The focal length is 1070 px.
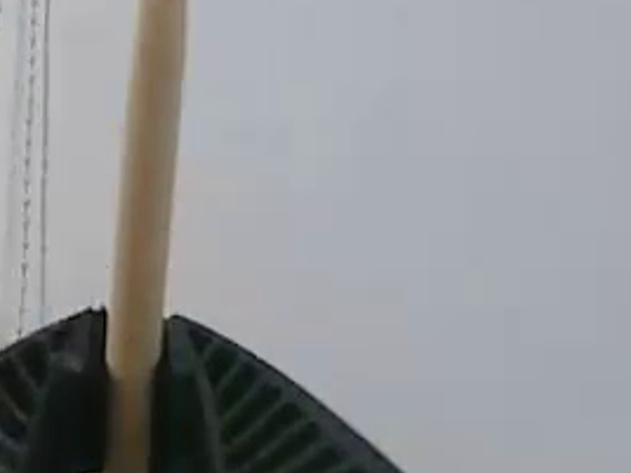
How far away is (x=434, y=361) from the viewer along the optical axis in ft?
1.561

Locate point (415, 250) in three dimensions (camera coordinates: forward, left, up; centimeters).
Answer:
(47.8, -4.3, -0.6)

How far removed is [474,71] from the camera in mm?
463

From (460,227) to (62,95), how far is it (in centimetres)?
24.3

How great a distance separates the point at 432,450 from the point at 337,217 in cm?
10.7

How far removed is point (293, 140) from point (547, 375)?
0.502 ft

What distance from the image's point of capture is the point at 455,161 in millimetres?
468

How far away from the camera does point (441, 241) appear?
473 mm

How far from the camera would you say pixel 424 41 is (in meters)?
0.474

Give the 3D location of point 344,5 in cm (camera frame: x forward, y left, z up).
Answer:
(49.4, -1.4, 10.7)

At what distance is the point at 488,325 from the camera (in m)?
0.463

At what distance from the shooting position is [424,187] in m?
0.476

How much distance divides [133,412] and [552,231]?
0.346 m

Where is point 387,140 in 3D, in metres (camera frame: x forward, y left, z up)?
(0.485, -0.032, 0.043)

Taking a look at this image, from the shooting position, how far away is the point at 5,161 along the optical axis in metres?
0.604

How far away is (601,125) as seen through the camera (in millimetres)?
437

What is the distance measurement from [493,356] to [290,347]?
0.098 m
